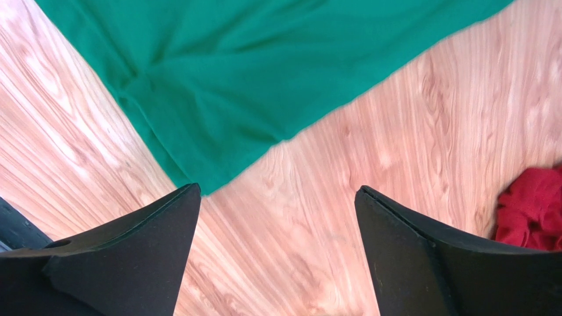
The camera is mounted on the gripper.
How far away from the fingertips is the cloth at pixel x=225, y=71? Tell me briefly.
The distance separating the cloth at pixel x=225, y=71 from the fingertips is 0.110 meters.

